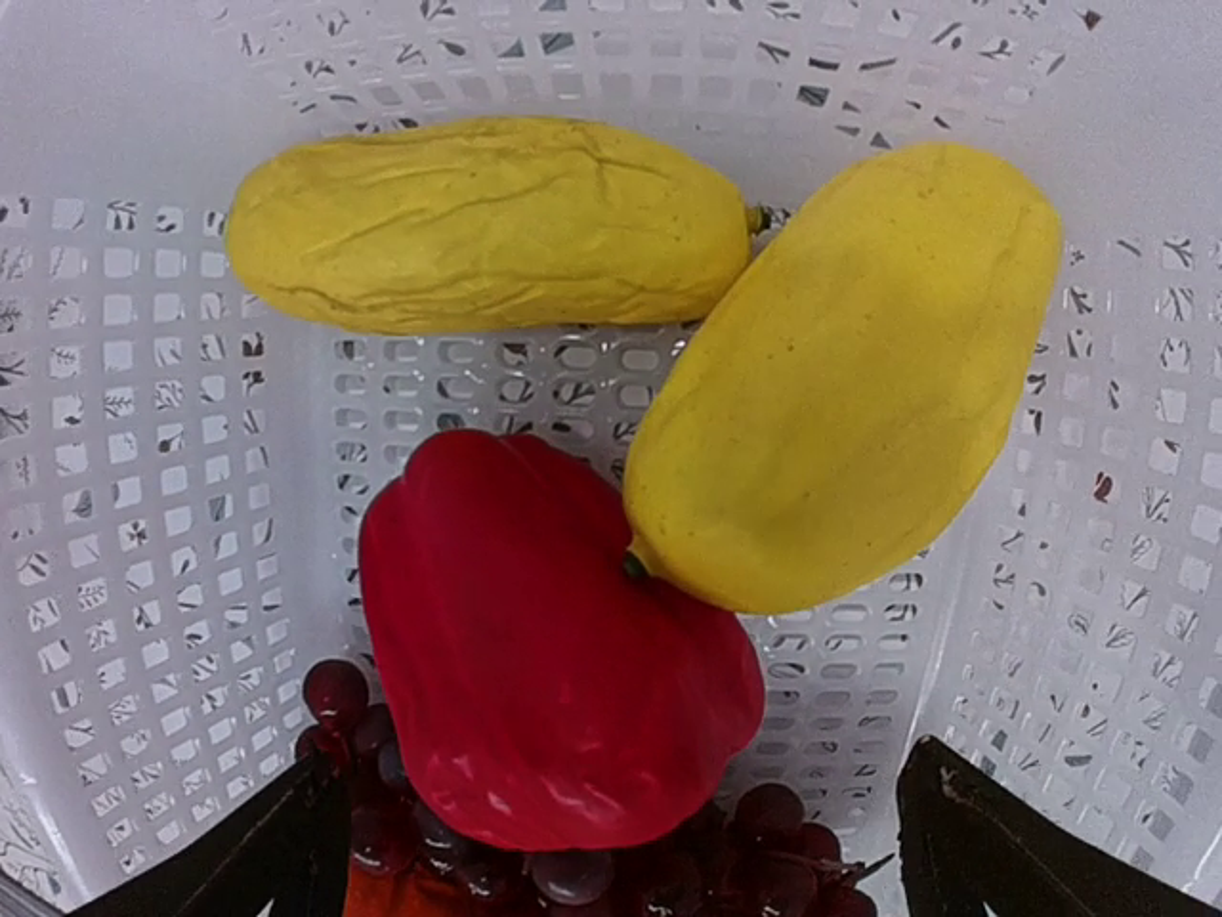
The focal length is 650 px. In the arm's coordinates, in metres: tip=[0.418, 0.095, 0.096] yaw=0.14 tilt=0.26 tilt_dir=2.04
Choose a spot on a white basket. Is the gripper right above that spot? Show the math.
White basket: pixel (197, 444)
Where the gripper would land: (625, 759)
Gap right in the picture: about -0.106 m
Gap up in the picture: about 0.047 m
Picture right, in the arm's axes = (cos(yaw), sin(yaw)) = (cos(0.14), sin(0.14)) = (0.990, 0.140)
Picture up, in the arm's axes = (-sin(yaw), cos(yaw)) = (-0.140, 0.990)
Move = gap right * picture right + gap up * picture up = -0.106 * (0.990, 0.140) + 0.047 * (-0.140, 0.990) = (-0.112, 0.032) m
Goal = tip + move = (0.418, 0.095) + (-0.112, 0.032) = (0.306, 0.127) m
Length of the move = sqrt((-0.112)^2 + 0.032^2) = 0.116 m
Lined up (within 0.02 m)? 0.116 >= 0.02, so no
